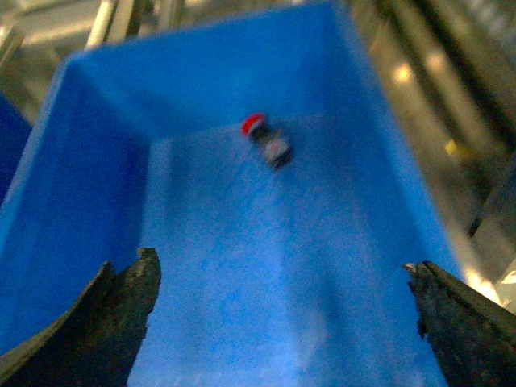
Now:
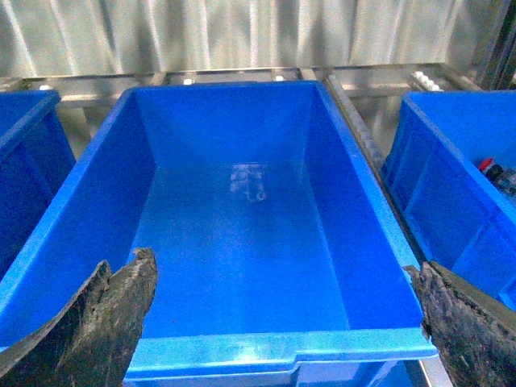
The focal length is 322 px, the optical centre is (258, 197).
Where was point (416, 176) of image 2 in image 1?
out of view
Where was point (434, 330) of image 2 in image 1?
on the gripper
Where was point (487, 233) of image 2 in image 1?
out of view
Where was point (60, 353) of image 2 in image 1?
on the gripper
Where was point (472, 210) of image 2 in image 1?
out of view
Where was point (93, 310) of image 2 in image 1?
on the gripper
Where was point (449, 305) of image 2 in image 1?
on the gripper
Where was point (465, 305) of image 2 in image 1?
on the gripper
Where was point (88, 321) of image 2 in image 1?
on the gripper
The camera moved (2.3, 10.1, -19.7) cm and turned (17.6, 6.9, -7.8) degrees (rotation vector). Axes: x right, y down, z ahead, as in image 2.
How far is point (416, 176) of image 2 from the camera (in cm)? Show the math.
Match in image 1: out of view, so can't triangulate
Estimated depth ~ 50.8 cm
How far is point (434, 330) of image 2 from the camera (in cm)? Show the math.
Match in image 1: it moves with the camera, so can't triangulate
Estimated depth ~ 9.1 cm
